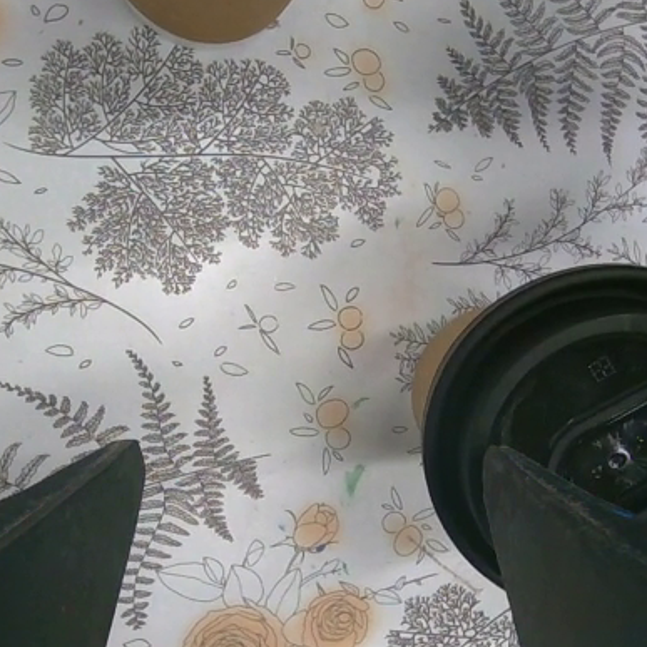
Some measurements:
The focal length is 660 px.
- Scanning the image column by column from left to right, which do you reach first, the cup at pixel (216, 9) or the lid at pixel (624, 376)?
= the cup
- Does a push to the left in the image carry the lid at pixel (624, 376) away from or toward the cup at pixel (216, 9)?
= toward
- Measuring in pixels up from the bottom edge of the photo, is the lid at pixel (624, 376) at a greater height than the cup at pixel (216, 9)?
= no
